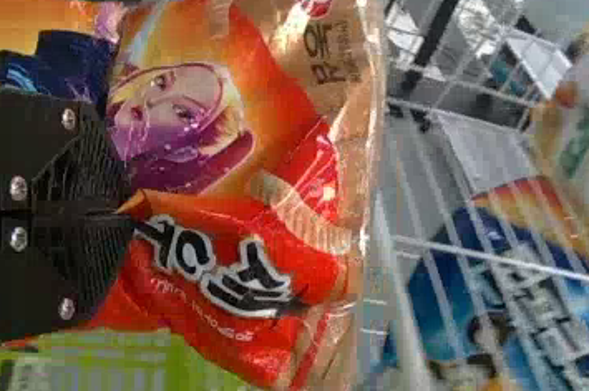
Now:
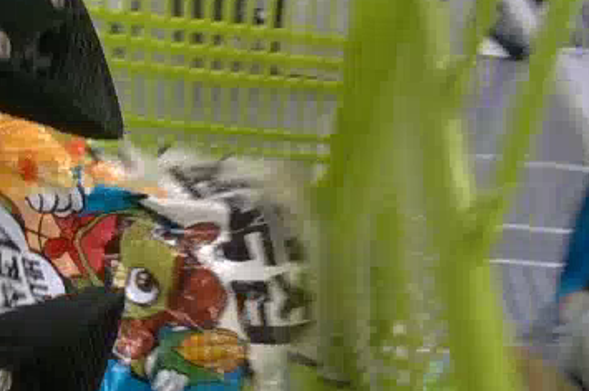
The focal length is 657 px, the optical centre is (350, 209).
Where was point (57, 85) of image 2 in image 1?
moved
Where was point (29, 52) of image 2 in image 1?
moved
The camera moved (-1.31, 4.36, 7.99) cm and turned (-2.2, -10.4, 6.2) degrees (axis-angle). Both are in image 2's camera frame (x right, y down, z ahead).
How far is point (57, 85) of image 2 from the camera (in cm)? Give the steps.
In image 1: it moved, so can't triangulate
Estimated depth: about 13.6 cm
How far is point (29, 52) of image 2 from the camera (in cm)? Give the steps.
In image 1: it moved, so can't triangulate
Estimated depth: about 12.6 cm
